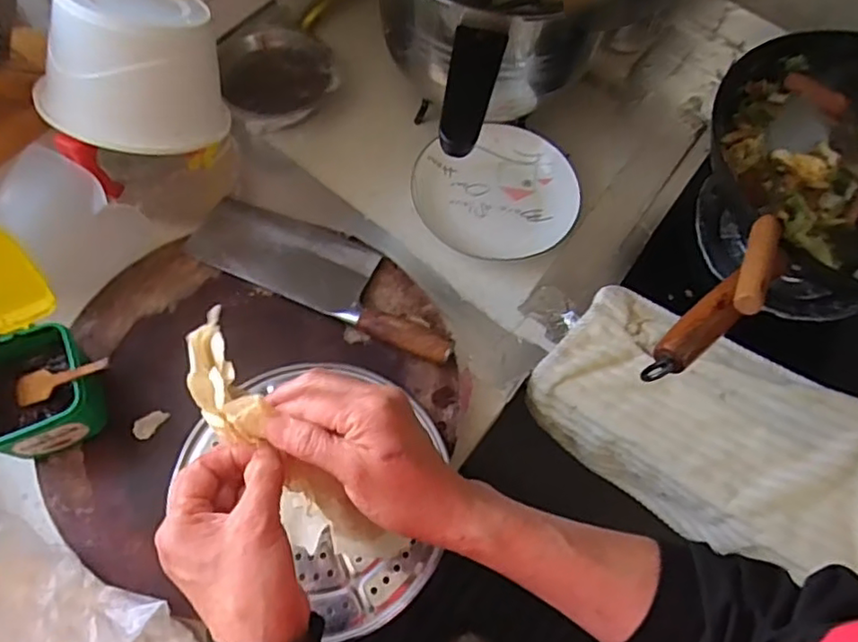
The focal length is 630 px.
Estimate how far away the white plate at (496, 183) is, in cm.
75.8
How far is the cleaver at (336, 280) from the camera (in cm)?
65.8
